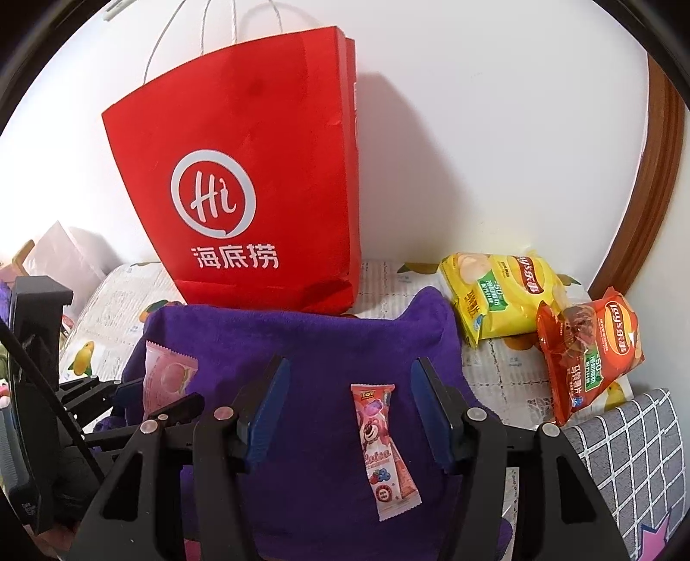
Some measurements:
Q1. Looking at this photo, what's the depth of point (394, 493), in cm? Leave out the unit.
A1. 13.5

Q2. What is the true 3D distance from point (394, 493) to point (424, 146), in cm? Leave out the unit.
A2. 32.5

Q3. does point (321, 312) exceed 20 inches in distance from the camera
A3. No.

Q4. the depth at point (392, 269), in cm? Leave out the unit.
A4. 35.6

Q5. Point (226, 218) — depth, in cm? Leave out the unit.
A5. 20.1

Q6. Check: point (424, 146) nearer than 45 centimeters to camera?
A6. Yes.

